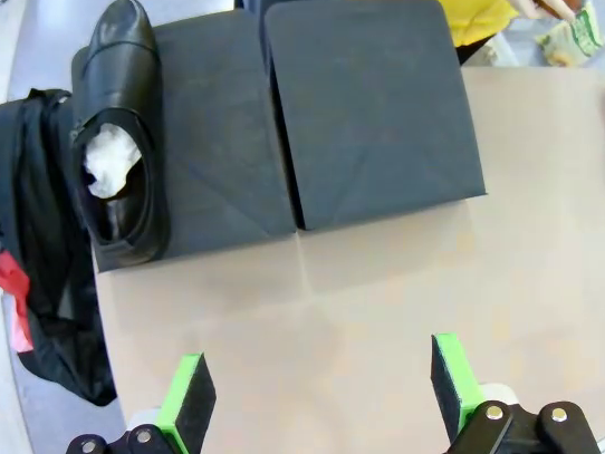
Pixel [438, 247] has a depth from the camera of 479 mm.
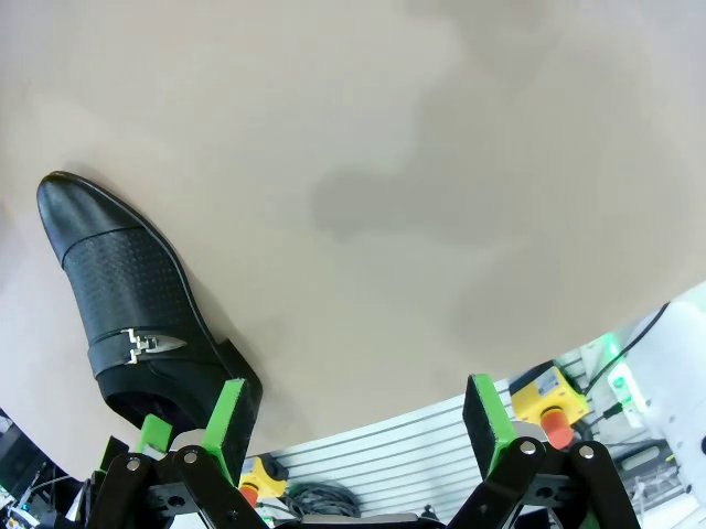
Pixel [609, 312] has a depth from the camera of 270 mm.
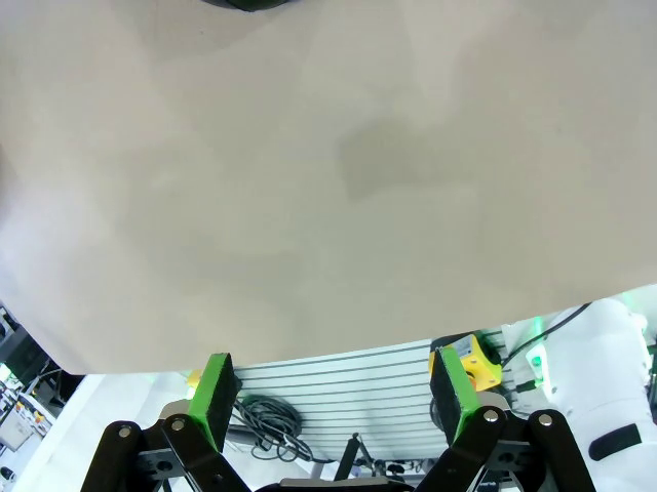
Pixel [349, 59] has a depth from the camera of 200 mm.
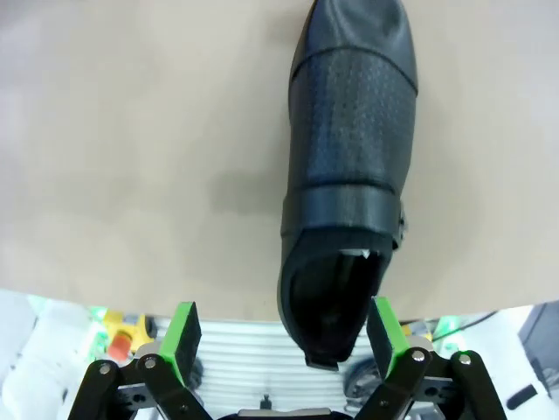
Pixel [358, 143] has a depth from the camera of 161 mm.
